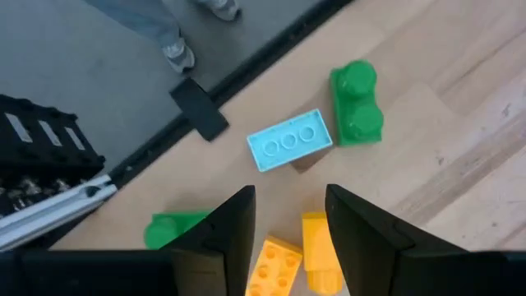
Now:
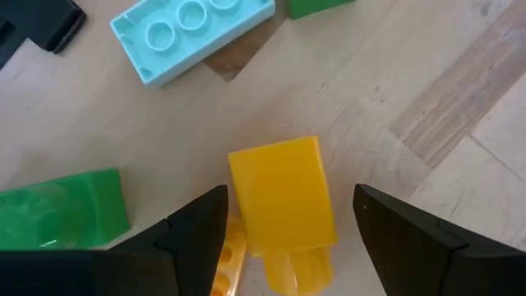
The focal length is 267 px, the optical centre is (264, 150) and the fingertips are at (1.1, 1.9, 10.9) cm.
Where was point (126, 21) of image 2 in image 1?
[254, 138]
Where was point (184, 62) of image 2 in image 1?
[282, 164]
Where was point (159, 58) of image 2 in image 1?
[269, 159]
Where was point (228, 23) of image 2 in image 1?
[308, 148]
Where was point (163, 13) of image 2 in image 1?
[274, 136]
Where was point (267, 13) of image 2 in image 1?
[328, 146]
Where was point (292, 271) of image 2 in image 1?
[322, 282]
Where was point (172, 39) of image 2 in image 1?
[277, 151]
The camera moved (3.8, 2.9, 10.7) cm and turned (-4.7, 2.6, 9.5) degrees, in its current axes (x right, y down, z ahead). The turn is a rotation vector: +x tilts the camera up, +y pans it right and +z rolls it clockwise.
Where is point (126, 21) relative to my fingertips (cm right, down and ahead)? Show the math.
In image 1: (254, 138)
Lens distortion: small
Corrected for the turn = (254, 138) rotated by (4.7, -2.6, -9.5) degrees = (238, 119)
Shift in x = 238 - 126 = 112 px
Pixels from centre = 238 - 264 = -26 px
Depth = (focal length * move right - pixels from centre * move ahead) / shift = (267 * 3.8 - (-26) * 10.7) / 112 = (1014.6 - (-278.2)) / 112 = 1292.8 / 112 = 11.5 cm
Right of the camera = (x - centre x) * depth / focal length = (126 - 264) * 11.5 / 267 = -5.9 cm
Down from the camera = (y - centre y) * depth / focal length = (21 - 150) * 11.5 / 267 = -5.6 cm
From the fingertips = (right, down, depth) - fingertips = (-5.9, -5.6, 11.5) - (1.1, 1.9, 10.9) = (-7.0, -7.5, 0.6) cm
Between the fingers? no
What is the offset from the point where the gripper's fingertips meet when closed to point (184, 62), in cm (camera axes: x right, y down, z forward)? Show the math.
In image 1: (282, 164)
Lens distortion: small
Corrected for the turn = (282, 164) rotated by (4.7, -2.6, -9.5) degrees = (270, 140)
Shift in x = 270 - 184 = 86 px
Pixels from centre = 270 - 264 = 6 px
Depth = (focal length * move right - pixels from centre * move ahead) / shift = (267 * 3.8 - 6 * 10.7) / 86 = (1014.6 - 64.2) / 86 = 950.4 / 86 = 11.1 cm
Right of the camera = (x - centre x) * depth / focal length = (184 - 264) * 11.1 / 267 = -3.3 cm
Down from the camera = (y - centre y) * depth / focal length = (62 - 150) * 11.1 / 267 = -3.7 cm
From the fingertips = (right, down, depth) - fingertips = (-3.3, -3.7, 11.1) - (1.1, 1.9, 10.9) = (-4.4, -5.6, 0.2) cm
Between the fingers? no
